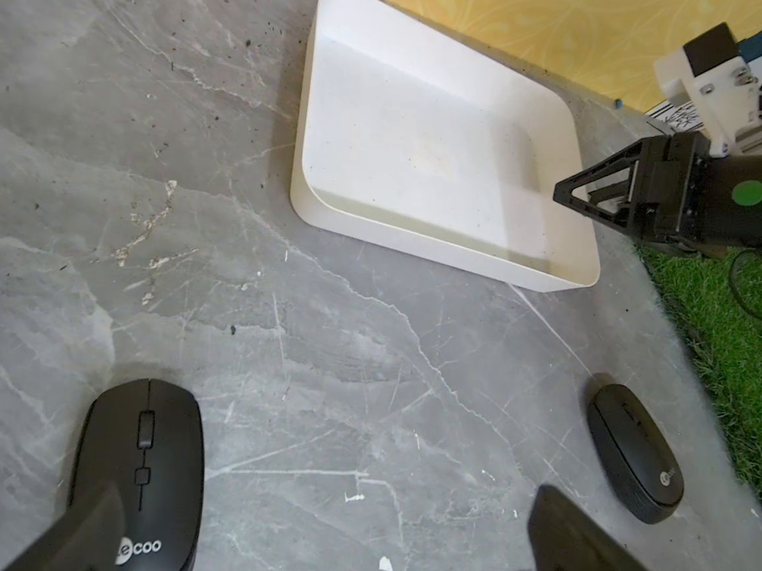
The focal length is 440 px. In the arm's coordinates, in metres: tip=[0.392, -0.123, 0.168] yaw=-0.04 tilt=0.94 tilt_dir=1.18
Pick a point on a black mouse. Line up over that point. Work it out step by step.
Black mouse: pixel (139, 484)
Spot straight below the gripper: (198, 481)
Offset right in the image ~ -0.027 m
Offset up in the image ~ 0.000 m
Image right, in the arm's axes = (cos(yaw), sin(yaw)) = (cos(-0.04), sin(-0.04)) = (0.999, -0.040)
Image up, in the arm's axes = (-sin(yaw), cos(yaw)) = (0.040, 0.999)
Move = offset right * image right + offset up * image up = -0.027 * (0.999, -0.040) + 0.000 * (0.040, 0.999) = (-0.027, 0.001) m
New position = tip + move = (0.392, -0.123) + (-0.027, 0.001) = (0.365, -0.122) m
Distance to move = sqrt((-0.027)**2 + 0.001**2) = 0.027 m
Lined up to begin with (within 0.02 m)? 0.027 >= 0.02, so no
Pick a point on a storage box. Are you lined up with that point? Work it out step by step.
Storage box: pixel (430, 152)
Spot straight below the gripper: (198, 481)
Offset right in the image ~ 0.184 m
Offset up in the image ~ 0.244 m
Image right, in the arm's axes = (cos(yaw), sin(yaw)) = (cos(-0.04), sin(-0.04)) = (0.999, -0.040)
Image up, in the arm's axes = (-sin(yaw), cos(yaw)) = (0.040, 0.999)
Move = offset right * image right + offset up * image up = 0.184 * (0.999, -0.040) + 0.244 * (0.040, 0.999) = (0.194, 0.236) m
New position = tip + move = (0.392, -0.123) + (0.194, 0.236) = (0.586, 0.113) m
Distance to move = sqrt(0.194**2 + 0.236**2) = 0.306 m
Lined up (within 0.02 m)? 0.306 >= 0.02, so no
